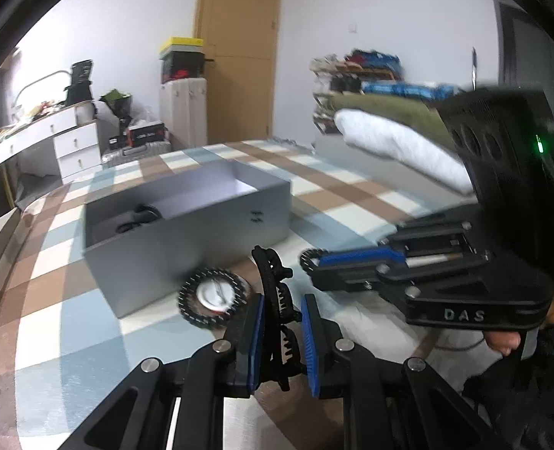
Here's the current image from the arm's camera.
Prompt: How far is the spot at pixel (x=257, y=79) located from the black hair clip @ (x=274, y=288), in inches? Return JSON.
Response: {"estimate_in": 100.1}

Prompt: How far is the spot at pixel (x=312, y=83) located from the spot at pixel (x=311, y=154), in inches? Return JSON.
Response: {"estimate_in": 66.9}

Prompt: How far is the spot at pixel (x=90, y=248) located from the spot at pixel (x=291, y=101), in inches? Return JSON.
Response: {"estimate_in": 95.0}

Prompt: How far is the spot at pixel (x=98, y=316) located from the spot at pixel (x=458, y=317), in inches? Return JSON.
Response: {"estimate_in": 9.4}

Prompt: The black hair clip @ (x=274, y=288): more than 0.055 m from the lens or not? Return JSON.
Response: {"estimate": true}

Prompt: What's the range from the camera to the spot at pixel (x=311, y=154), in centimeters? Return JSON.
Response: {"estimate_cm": 60.2}

